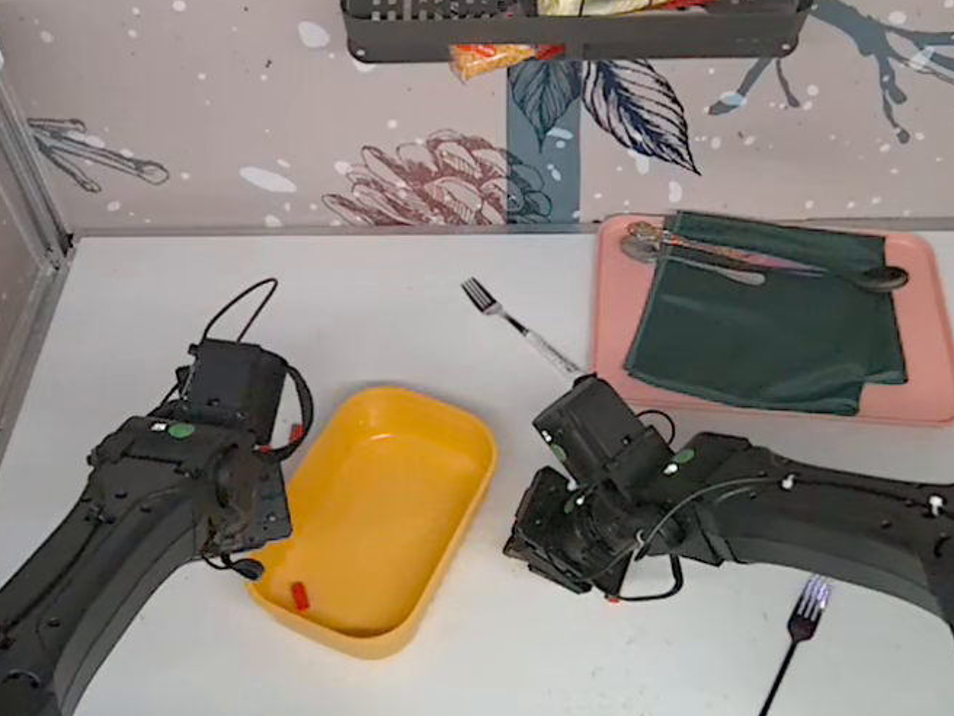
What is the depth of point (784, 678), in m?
0.89
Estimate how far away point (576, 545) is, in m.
0.81
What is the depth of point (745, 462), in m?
0.68
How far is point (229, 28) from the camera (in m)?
1.09
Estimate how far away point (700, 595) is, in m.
0.95
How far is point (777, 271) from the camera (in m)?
1.19
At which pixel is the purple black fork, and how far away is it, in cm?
(818, 598), 92.9 cm
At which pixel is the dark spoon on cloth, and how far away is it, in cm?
(707, 255), 120.9 cm
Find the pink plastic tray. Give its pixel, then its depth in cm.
(931, 323), 113.3 cm
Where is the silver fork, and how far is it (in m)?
(476, 294), 1.166 m
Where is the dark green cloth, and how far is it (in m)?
(807, 345), 1.124 m
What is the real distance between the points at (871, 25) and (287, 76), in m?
0.62
